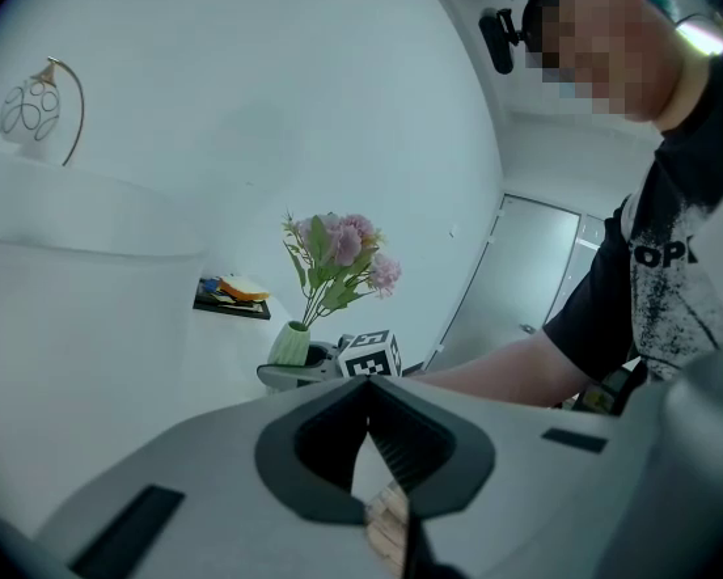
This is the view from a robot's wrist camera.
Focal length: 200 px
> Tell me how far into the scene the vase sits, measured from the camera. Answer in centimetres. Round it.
27 cm
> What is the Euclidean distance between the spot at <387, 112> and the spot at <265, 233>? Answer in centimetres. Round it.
67 cm
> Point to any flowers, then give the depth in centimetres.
<335, 252>, 22 cm
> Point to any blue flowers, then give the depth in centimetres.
The camera can't see the blue flowers from here.
